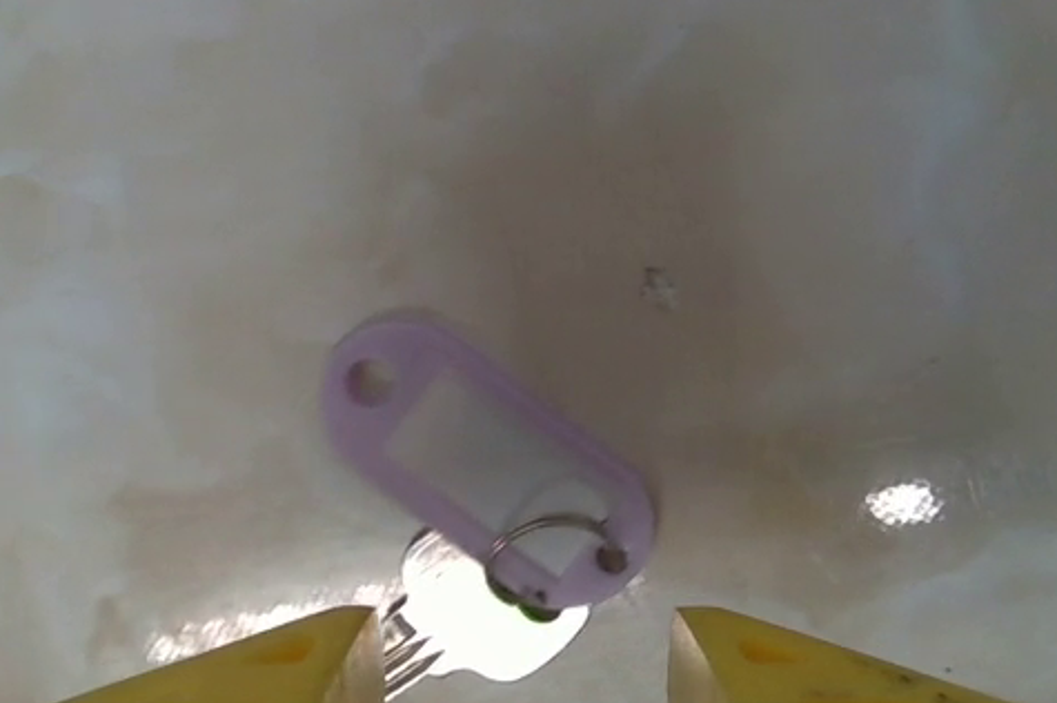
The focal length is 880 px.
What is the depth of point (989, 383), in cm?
10.9
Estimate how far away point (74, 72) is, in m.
0.112
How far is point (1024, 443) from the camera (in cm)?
11.0
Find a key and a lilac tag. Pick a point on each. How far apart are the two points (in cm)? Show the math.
Key: at (475, 626), depth ≈ 12.3 cm
Lilac tag: at (466, 426), depth ≈ 11.7 cm
Gap in the image plane ≈ 2.9 cm
Depth gap = 12.3 − 11.7 = 0.6 cm
Distance = √(gap in the image plane² + depth gap²) = √(2.9² + 0.6²) = 3.0 cm
